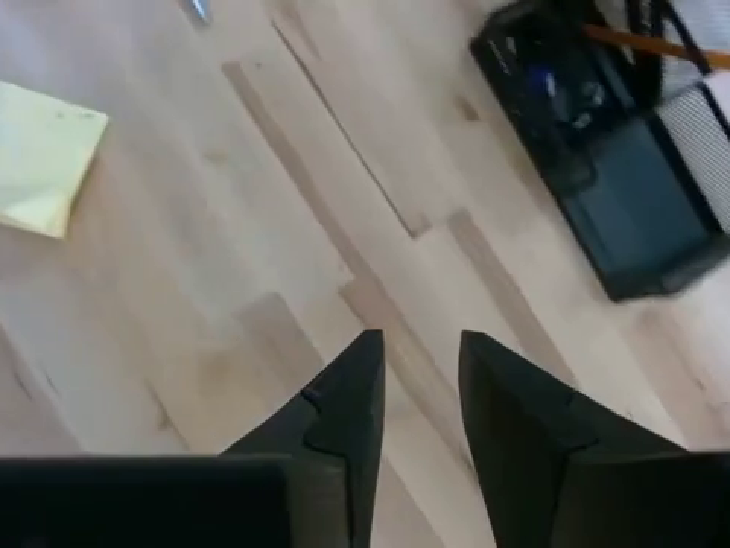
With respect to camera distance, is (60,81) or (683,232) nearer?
(60,81)

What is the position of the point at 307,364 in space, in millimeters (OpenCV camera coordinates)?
(-33, 53, 295)

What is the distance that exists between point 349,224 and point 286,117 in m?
0.077

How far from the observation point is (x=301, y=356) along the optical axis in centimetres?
29.5

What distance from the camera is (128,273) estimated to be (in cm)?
28.5

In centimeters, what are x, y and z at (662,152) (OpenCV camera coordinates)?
(21.5, -8.7, 34.6)

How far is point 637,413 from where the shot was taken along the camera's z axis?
0.326 meters

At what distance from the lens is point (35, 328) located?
274 mm

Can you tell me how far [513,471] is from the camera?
7.7 centimetres

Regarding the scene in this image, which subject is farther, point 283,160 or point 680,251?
point 680,251

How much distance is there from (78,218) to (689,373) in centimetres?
40.5

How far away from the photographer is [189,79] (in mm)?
303

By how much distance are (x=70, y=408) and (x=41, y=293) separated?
65mm

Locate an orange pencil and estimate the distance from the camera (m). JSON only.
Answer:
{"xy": [704, 57], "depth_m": 0.281}

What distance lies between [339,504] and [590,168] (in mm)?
341

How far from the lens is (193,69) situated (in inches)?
11.95

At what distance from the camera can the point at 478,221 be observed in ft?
1.057
